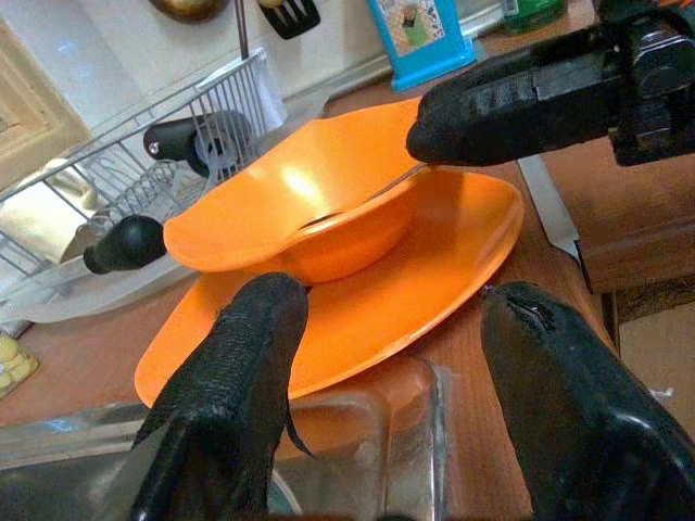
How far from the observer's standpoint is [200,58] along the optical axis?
29.46 inches

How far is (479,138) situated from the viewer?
0.512 ft

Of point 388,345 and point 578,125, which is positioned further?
point 388,345

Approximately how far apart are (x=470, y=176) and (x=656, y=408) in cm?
22.5

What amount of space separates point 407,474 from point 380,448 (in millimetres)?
17

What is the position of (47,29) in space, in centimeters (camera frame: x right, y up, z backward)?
(-45.7, 34.6, -65.2)

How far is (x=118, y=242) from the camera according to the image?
0.37 meters

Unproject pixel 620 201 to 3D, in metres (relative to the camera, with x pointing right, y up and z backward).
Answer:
(0.141, 0.031, -0.227)

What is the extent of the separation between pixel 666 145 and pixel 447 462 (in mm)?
130

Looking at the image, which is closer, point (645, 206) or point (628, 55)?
point (628, 55)

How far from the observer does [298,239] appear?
179mm

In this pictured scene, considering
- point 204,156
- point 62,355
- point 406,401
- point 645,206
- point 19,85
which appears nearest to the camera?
point 406,401

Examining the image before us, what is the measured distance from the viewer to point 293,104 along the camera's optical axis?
699 millimetres

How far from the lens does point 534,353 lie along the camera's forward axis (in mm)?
74

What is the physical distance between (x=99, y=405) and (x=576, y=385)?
0.30m

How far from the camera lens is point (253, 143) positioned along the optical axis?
590 mm

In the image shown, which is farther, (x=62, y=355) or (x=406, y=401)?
(x=62, y=355)

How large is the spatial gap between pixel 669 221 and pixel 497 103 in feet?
0.39

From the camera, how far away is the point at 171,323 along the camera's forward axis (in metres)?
0.28

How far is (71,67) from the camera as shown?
67.3cm

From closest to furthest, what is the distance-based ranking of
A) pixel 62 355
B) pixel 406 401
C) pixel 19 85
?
pixel 406 401, pixel 62 355, pixel 19 85

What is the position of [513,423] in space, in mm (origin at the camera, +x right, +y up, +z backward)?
(32, -33, -86)

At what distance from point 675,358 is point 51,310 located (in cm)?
50.9
